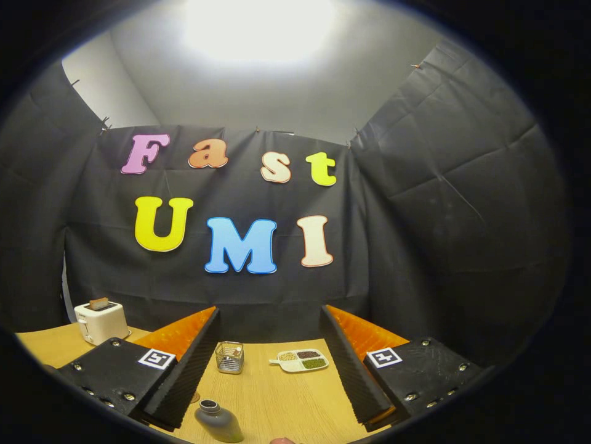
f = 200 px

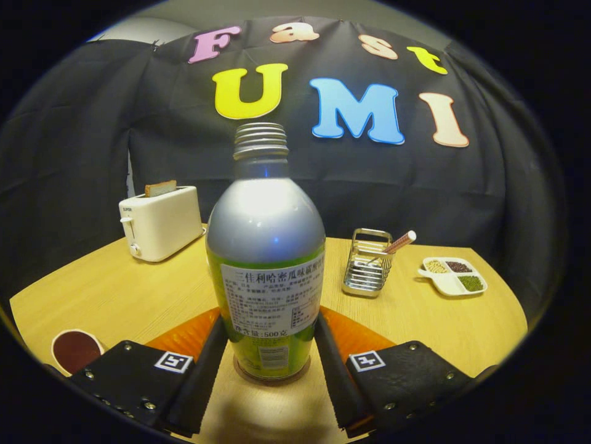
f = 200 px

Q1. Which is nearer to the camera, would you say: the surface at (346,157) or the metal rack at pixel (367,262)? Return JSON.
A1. {"value": "metal rack at pixel (367,262)"}

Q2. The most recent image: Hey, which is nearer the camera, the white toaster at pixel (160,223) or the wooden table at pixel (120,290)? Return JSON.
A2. {"value": "wooden table"}

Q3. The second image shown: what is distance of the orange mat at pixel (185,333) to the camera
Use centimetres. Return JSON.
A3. {"value_cm": 8.7}

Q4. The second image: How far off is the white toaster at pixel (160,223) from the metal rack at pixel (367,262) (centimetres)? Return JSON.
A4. {"value_cm": 43.6}

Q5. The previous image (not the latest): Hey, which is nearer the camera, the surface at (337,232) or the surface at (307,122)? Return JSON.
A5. {"value": "surface at (337,232)"}

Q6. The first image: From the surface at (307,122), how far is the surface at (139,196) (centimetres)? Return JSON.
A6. {"value_cm": 205.9}

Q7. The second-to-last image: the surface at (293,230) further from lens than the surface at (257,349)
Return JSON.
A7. {"value": true}

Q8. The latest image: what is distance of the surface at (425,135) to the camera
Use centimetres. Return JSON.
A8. {"value_cm": 52.2}

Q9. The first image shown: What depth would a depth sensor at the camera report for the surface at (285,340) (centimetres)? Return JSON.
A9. {"value_cm": 75.8}

